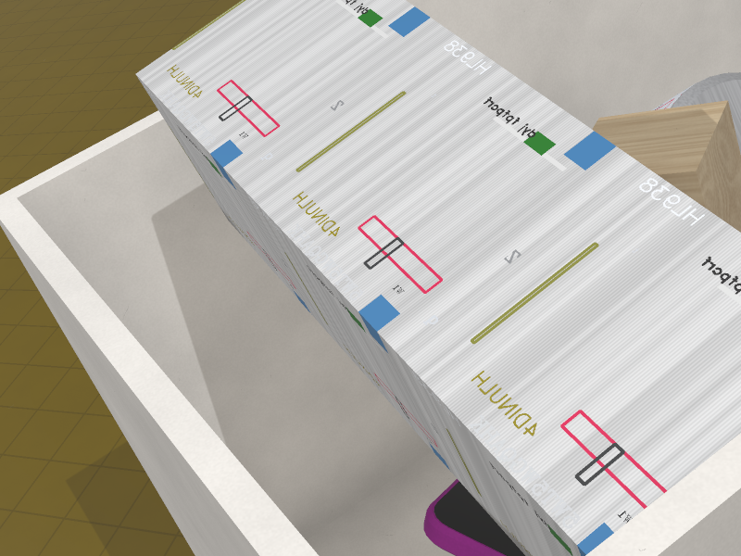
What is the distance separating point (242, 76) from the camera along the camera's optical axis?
0.31 metres

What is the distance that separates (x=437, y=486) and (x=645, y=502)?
305 mm

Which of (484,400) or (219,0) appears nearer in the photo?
(484,400)

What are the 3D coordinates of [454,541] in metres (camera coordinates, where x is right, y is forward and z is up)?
(0.025, 0.313, -0.077)

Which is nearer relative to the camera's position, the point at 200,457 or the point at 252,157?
the point at 200,457

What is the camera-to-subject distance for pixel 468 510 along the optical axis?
12.74 inches

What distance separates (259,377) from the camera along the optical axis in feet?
1.45

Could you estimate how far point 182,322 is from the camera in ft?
1.35

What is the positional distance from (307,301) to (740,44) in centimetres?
30.5

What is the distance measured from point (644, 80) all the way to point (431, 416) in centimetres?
29.4

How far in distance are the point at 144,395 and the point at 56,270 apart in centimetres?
7.6

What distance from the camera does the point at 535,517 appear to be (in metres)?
0.22

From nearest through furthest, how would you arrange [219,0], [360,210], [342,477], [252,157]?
[360,210] → [252,157] → [342,477] → [219,0]

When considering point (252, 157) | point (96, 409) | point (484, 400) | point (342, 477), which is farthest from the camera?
point (96, 409)

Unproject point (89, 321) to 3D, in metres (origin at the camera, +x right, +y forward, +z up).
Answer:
(-0.075, 0.286, -0.012)

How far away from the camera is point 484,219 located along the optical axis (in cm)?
25.0

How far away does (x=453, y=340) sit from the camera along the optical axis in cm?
23.3

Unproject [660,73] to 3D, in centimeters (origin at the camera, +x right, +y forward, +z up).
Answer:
(13.6, 50.0, 9.6)

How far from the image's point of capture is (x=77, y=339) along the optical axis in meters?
0.34

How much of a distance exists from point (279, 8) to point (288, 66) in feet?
0.09

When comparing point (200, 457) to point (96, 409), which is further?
point (96, 409)

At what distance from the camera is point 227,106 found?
30.1cm

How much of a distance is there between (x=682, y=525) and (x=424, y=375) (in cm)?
6.6
